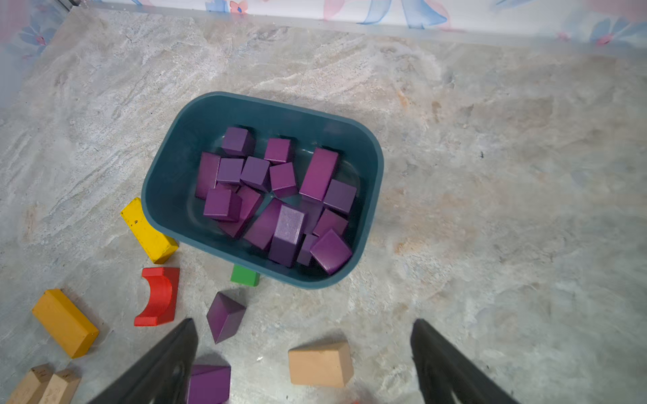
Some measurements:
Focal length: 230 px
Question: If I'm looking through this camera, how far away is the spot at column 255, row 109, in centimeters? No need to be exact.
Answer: It's roughly 26 centimeters from the lens.

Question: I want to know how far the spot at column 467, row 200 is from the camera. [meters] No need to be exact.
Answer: Roughly 0.25 meters from the viewpoint.

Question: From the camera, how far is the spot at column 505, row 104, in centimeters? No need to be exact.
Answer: I'd say 28 centimeters.

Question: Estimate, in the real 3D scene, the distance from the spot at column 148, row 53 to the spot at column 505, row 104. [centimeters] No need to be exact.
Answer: Just about 56 centimeters.

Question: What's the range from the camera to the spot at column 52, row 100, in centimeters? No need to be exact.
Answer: Its depth is about 40 centimeters.

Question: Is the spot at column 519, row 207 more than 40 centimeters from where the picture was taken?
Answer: nope

